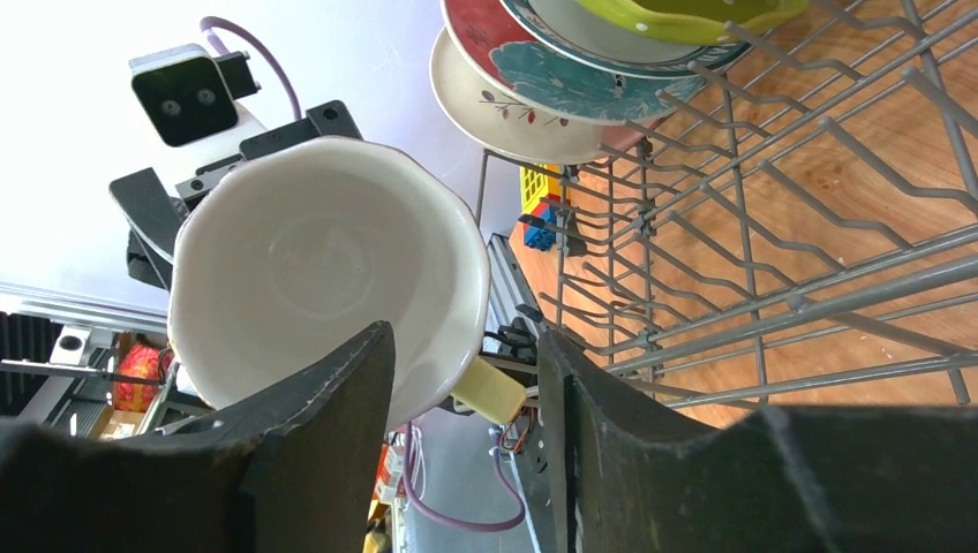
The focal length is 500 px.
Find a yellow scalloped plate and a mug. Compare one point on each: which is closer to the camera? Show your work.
Yellow scalloped plate: pixel (684, 22), depth ≈ 27.4 cm
Mug: pixel (331, 244), depth ≈ 15.2 cm
Compare the depths: 15.2 < 27.4
Answer: mug
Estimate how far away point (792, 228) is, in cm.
32.2
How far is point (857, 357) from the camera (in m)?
0.27
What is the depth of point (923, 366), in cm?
23.2
